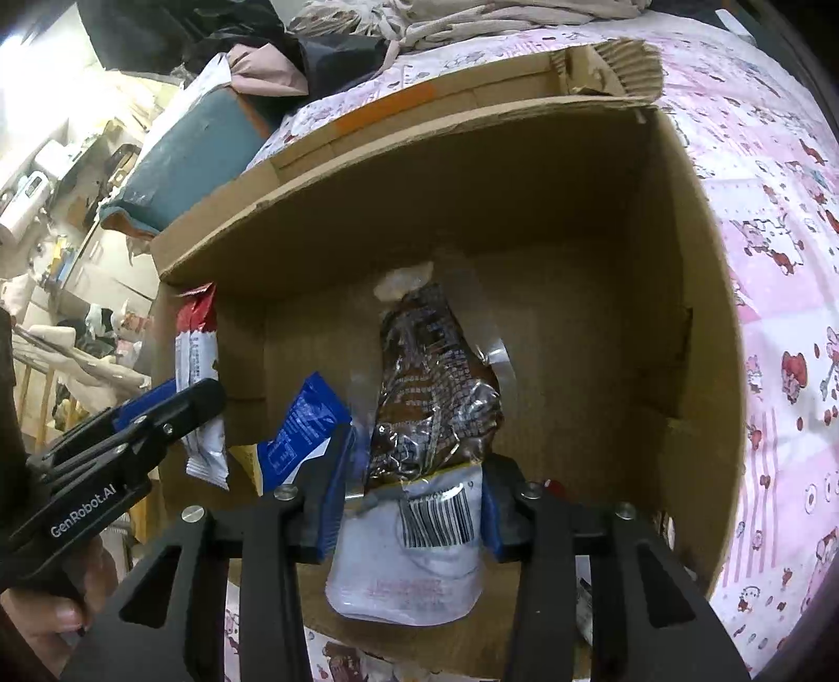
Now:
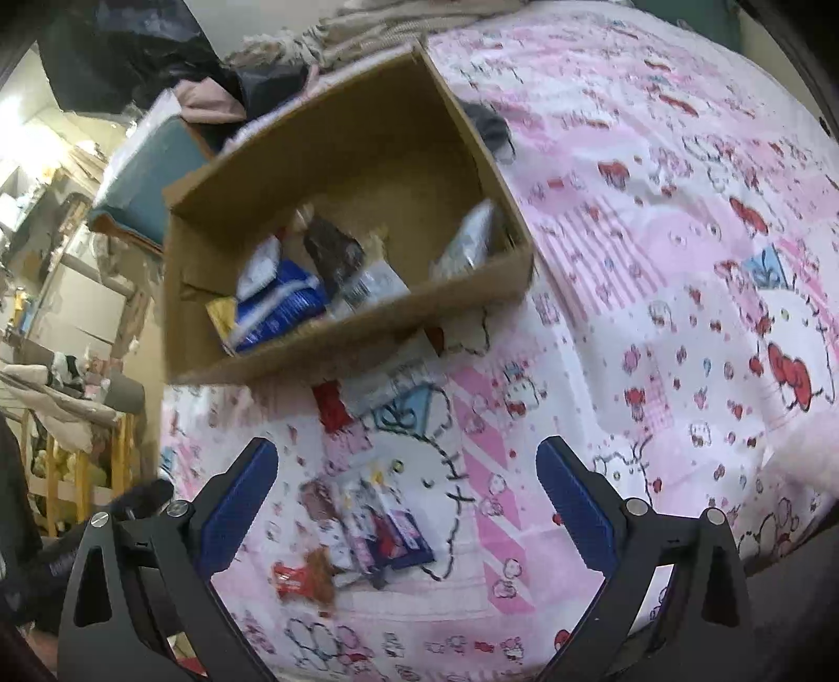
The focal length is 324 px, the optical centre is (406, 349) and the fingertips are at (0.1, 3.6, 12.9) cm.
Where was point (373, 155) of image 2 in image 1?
[507, 225]
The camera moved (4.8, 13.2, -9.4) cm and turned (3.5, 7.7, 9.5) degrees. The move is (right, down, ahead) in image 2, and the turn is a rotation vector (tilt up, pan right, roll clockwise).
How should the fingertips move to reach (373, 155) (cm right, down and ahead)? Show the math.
In image 1: (507, 225)
Lens distortion: too large to triangulate
Depth ≈ 26.9 cm
Right of the camera ≈ -3.1 cm
Down from the camera ≈ -18.5 cm
Offset = (right, down, depth) - fingertips = (-3.1, -18.5, 26.9) - (0.1, 3.6, 12.9) = (-3.2, -22.1, 14.0) cm
Is that point where the fingertips would close? no
